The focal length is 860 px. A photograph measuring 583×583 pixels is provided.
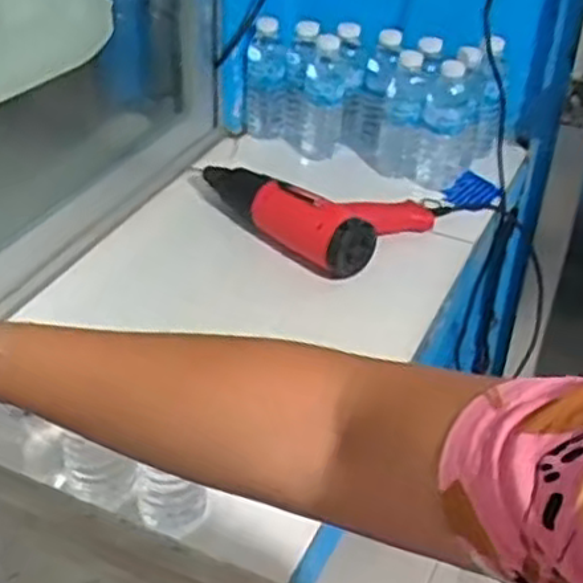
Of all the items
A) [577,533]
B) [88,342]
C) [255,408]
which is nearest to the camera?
[577,533]

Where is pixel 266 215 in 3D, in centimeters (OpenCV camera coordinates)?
(-3.0, -9.1, 103.2)

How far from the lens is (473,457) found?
1.079 feet

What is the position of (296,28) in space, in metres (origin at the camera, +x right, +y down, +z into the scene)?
(0.006, -0.376, 1.231)

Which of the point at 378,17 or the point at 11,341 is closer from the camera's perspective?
the point at 11,341

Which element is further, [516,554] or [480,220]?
[480,220]

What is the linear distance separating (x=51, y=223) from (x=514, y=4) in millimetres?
700

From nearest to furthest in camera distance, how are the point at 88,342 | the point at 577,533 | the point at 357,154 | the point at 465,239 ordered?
the point at 577,533
the point at 88,342
the point at 465,239
the point at 357,154

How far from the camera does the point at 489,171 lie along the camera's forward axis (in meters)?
1.244

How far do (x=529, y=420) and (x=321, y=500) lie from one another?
0.400ft

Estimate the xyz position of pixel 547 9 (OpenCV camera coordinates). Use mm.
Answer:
(352, -387, 1187)

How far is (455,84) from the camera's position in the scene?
3.693 feet

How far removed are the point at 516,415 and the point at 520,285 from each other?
1149 millimetres

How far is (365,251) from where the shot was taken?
3.320 ft

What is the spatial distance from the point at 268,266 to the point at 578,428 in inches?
32.11

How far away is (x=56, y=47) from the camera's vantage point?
888mm

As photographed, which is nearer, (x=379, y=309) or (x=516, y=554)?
(x=516, y=554)

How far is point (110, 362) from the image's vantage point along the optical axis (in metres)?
0.434

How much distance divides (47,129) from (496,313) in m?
0.793

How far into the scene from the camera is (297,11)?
1259mm

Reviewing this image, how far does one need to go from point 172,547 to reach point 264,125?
77.6 centimetres

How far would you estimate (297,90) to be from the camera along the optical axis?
1.210 metres

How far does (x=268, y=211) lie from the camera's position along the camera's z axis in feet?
3.383
